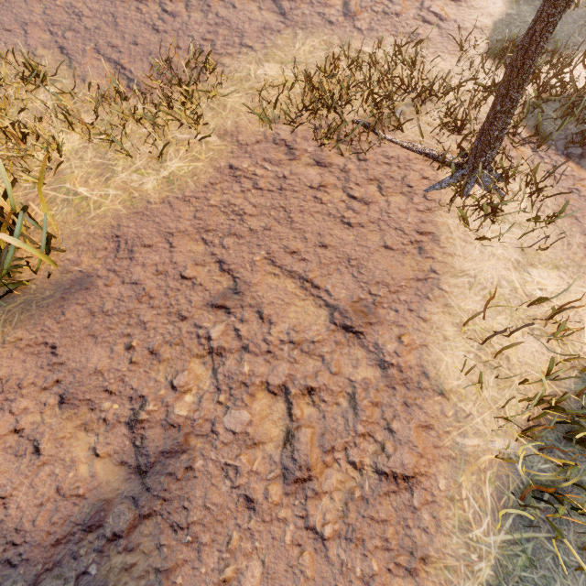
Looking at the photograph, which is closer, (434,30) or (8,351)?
(8,351)

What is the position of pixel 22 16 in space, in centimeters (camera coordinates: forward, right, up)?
(490, -453, 462)

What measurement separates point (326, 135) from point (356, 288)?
2.35 meters

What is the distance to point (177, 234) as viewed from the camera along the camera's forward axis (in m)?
3.44

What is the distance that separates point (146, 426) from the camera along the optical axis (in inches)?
95.0

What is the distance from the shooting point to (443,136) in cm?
419

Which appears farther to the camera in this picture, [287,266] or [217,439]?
[287,266]

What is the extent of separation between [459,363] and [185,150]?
431 cm

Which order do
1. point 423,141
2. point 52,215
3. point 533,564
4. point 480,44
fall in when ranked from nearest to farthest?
1. point 533,564
2. point 52,215
3. point 423,141
4. point 480,44

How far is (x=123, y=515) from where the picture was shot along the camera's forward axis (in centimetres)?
212

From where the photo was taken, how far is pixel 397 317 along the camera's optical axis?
9.47ft

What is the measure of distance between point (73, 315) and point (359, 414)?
9.51 feet

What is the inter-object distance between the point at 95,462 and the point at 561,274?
4.72 meters

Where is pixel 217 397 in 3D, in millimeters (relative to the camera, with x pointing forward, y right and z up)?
(2525, -651, -904)

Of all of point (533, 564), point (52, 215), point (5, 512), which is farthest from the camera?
point (52, 215)

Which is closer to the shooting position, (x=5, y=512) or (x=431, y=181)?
(x=5, y=512)

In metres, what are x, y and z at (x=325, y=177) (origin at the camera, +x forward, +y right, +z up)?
(3.89, 0.43, 1.54)

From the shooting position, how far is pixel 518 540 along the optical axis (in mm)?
2027

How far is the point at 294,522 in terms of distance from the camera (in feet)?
6.86

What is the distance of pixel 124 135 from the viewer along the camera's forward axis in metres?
4.30

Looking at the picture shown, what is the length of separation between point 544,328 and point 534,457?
1206mm

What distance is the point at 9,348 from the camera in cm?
276

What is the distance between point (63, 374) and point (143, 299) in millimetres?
923
